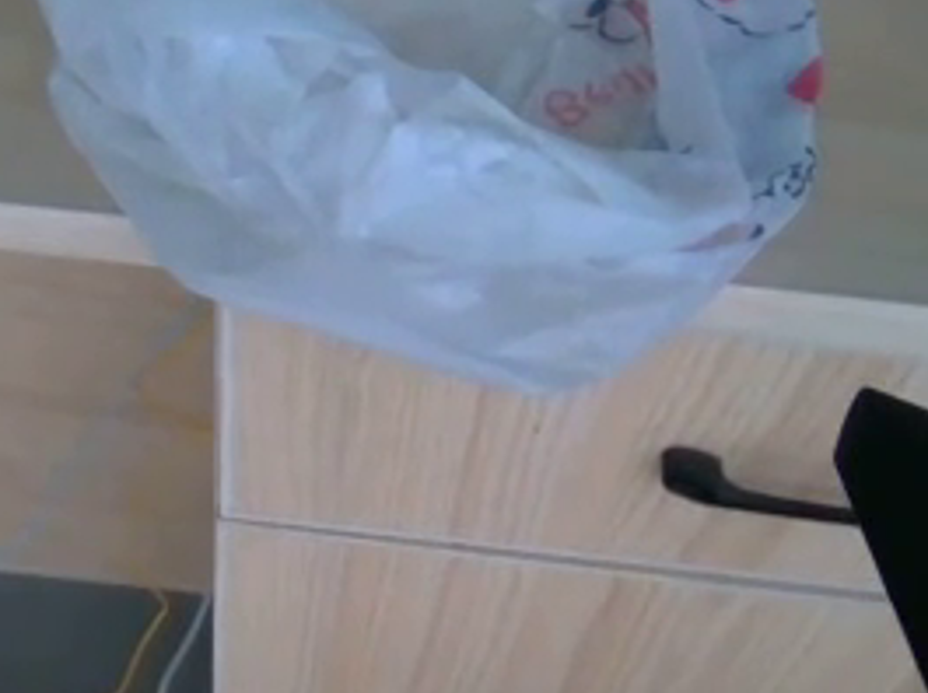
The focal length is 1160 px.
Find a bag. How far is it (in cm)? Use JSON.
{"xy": [439, 75], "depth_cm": 28.1}
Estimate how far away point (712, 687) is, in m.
0.520
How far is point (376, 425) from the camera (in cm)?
42.4
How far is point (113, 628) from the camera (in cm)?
131.1
